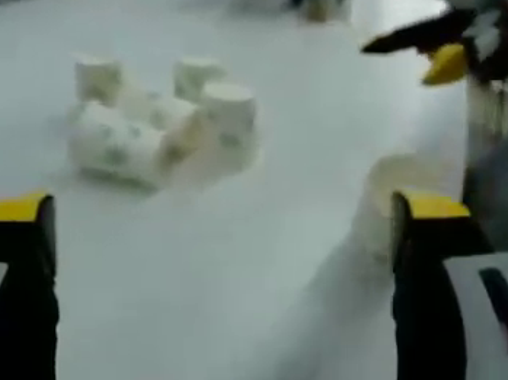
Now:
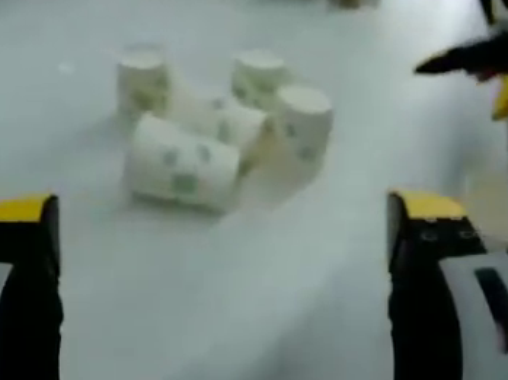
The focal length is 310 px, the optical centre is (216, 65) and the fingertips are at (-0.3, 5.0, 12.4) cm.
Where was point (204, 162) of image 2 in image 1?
[133, 139]
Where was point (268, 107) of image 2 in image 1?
[201, 101]
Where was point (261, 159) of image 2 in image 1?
[195, 148]
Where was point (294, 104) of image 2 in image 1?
[214, 93]
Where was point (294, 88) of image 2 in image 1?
[224, 83]
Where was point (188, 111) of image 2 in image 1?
[132, 102]
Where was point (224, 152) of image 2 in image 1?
[153, 134]
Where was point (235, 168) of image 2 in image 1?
[158, 146]
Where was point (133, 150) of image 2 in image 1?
[78, 130]
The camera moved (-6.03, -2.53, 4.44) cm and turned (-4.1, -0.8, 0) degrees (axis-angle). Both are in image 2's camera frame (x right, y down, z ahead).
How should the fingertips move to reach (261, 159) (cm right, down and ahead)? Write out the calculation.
In image 1: (195, 148)
Lens distortion: small
Without the rotation = (195, 148) rotated by (4.1, 0.8, 0) degrees = (200, 125)
Disparity in x = 200 - 261 = -61 px
Pixels from centre = 200 - 216 = -16 px
Depth = (focal length * move right - pixels from centre * move ahead) / disparity = (310 * (-6.03) - (-16) * 4.44) / (-61) = (-1869.3 - (-71.04)) / (-61) = -1798.26 / (-61) = 29.5 cm
Right of the camera: about 4.4 cm
Down from the camera: about 9.3 cm
From the fingertips = (right, down, depth) - fingertips = (4.4, 9.3, 29.5) - (-0.3, 5.0, 12.4) = (4.7, 4.3, 17.1) cm
Between the fingers? no
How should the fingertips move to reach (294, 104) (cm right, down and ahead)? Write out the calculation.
In image 1: (214, 93)
Lens distortion: small
Without the rotation = (214, 93) rotated by (4.1, 0.8, 0) degrees = (218, 71)
Disparity in x = 218 - 294 = -76 px
Pixels from centre = 218 - 216 = 2 px
Depth = (focal length * move right - pixels from centre * move ahead) / disparity = (310 * (-6.03) - 2 * 4.44) / (-76) = (-1869.3 - 8.88) / (-76) = -1878.18 / (-76) = 24.7 cm
Right of the camera: about 6.4 cm
Down from the camera: about 3.1 cm
From the fingertips = (right, down, depth) - fingertips = (6.4, 3.1, 24.7) - (-0.3, 5.0, 12.4) = (6.7, -1.9, 12.3) cm
Between the fingers? no
